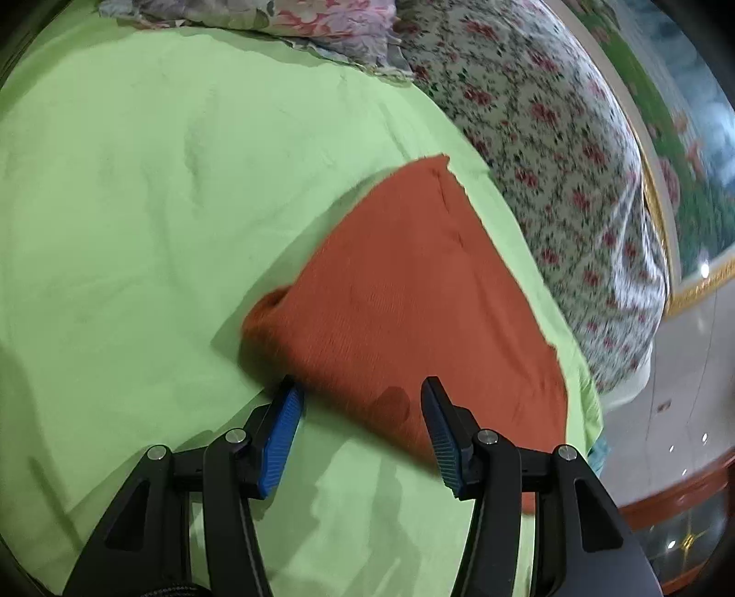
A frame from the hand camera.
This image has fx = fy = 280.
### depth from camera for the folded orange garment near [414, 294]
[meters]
0.179

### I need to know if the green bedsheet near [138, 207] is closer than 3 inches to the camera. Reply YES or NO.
NO

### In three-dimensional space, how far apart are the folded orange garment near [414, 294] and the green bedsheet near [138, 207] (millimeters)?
169

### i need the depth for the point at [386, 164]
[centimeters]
22.4

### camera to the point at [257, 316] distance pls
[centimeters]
11.7

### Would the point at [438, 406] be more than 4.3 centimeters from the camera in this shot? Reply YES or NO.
YES

